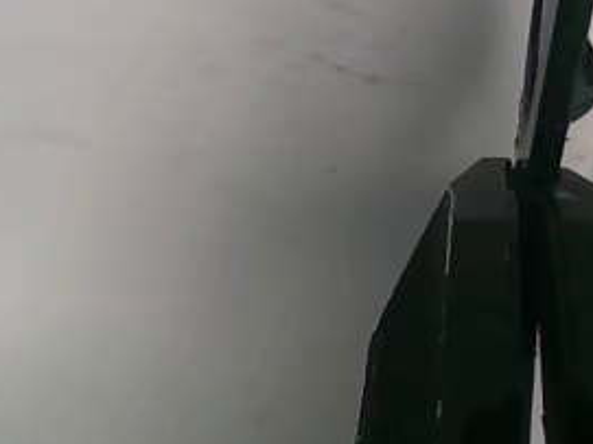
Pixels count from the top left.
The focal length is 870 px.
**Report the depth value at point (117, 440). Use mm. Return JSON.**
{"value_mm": 213}

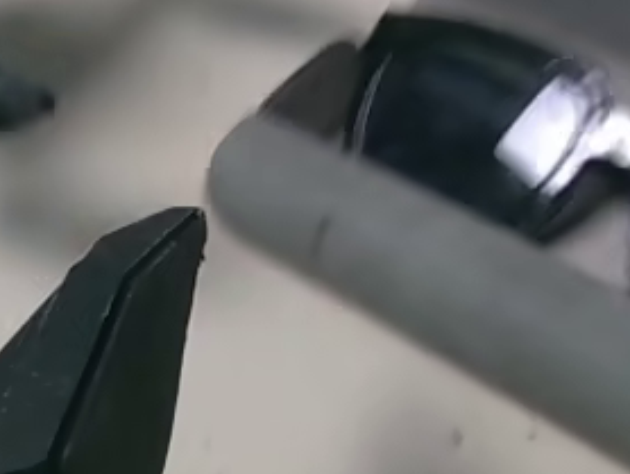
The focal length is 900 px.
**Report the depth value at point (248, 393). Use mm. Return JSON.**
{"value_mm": 197}

